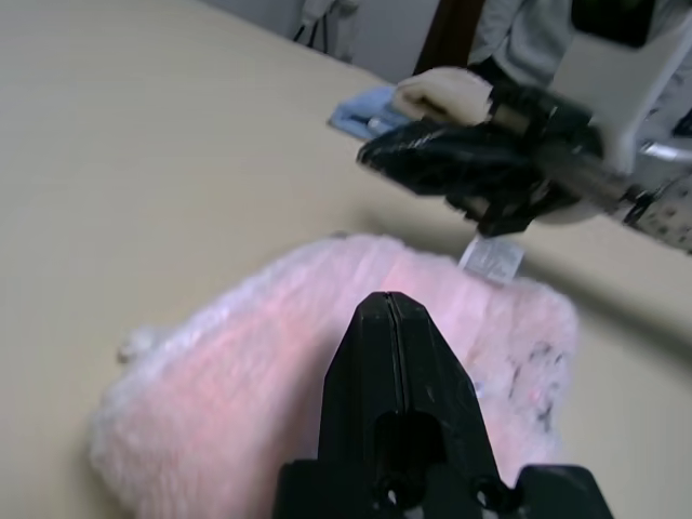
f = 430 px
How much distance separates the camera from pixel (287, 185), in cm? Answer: 31.7 cm.
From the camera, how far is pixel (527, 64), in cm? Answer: 102.4 cm.
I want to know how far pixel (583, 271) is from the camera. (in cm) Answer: 34.6 cm.
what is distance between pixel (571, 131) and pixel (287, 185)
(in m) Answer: 0.194 m.
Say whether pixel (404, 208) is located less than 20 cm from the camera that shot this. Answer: Nope.
